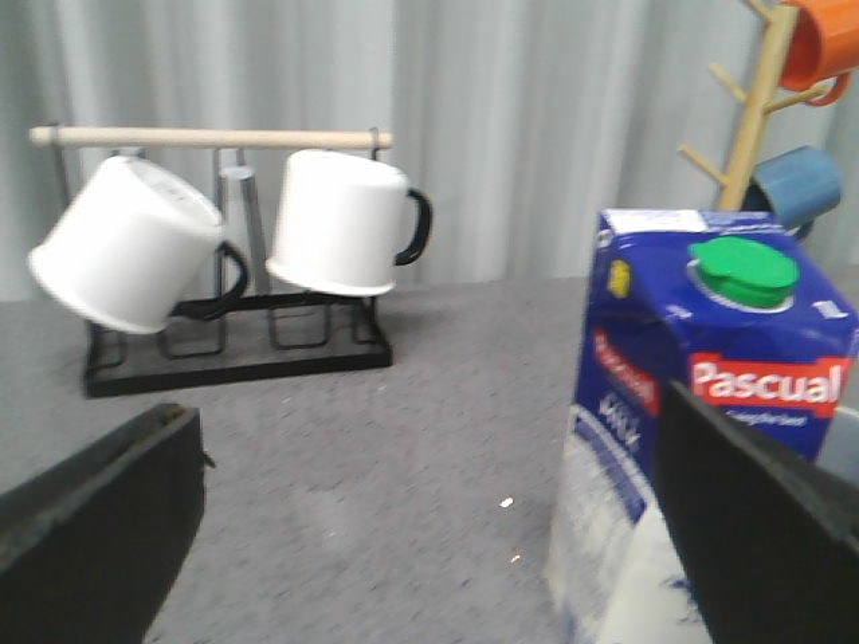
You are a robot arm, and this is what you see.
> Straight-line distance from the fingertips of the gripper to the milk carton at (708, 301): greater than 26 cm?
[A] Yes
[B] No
B
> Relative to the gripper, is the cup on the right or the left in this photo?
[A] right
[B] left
B
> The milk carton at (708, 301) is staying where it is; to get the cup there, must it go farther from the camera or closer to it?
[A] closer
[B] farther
A
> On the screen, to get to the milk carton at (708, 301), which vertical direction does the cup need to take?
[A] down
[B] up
A
